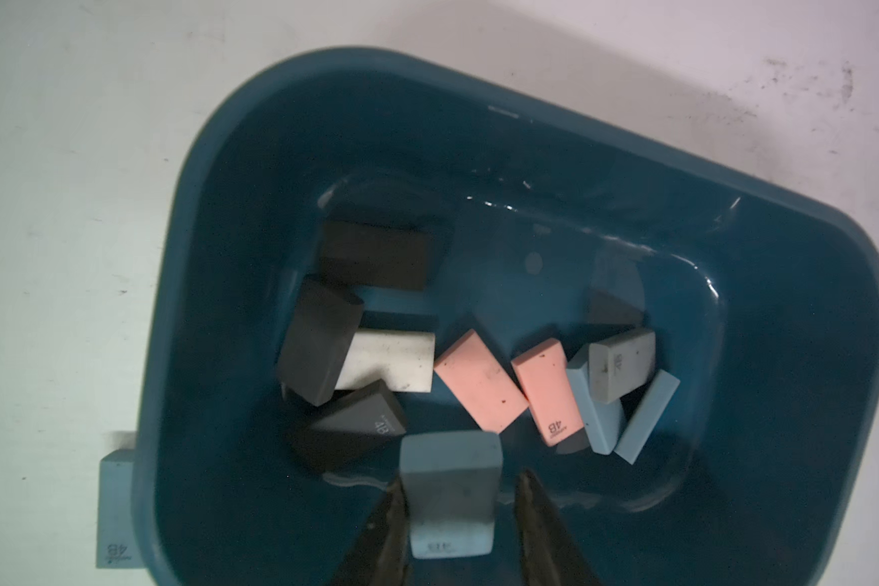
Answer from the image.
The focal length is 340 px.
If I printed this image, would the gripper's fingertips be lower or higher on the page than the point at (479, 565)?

higher

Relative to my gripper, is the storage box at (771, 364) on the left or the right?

right

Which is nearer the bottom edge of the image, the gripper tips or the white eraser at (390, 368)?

the gripper tips

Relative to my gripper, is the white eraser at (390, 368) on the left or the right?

left

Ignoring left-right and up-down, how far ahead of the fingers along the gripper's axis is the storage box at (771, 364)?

6.8 centimeters

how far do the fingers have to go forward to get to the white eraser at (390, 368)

5.7 centimeters

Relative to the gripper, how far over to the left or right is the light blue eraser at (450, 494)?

left by 0.4 centimeters

